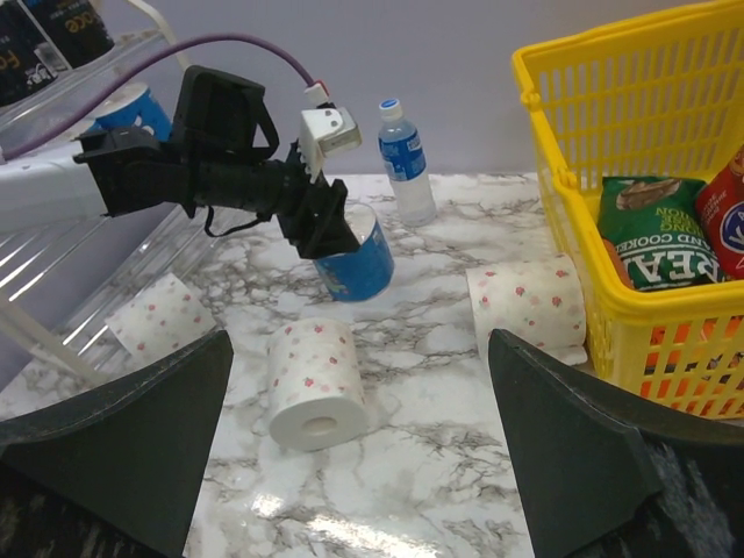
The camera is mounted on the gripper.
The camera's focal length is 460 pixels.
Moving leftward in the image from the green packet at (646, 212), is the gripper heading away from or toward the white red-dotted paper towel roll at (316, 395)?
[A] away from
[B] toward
[B]

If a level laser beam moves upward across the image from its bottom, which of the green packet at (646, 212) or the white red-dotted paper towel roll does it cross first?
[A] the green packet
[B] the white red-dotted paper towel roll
[B]

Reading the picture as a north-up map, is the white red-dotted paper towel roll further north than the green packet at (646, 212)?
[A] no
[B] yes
[A]

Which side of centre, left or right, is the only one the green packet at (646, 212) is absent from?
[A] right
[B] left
[B]

